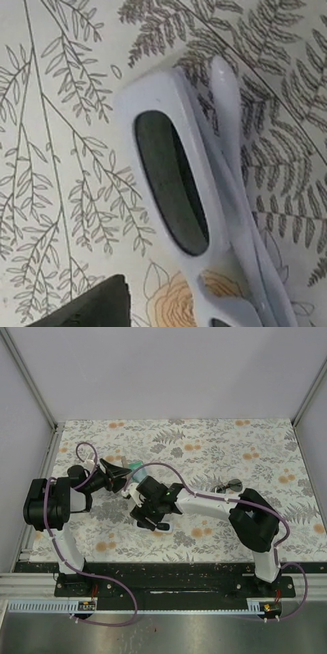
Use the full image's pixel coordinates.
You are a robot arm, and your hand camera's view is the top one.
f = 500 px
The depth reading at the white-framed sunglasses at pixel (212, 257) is 166 millimetres.
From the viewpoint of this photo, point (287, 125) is 174 millimetres away.
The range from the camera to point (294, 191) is 178 millimetres.
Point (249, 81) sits 174 millimetres from the camera.
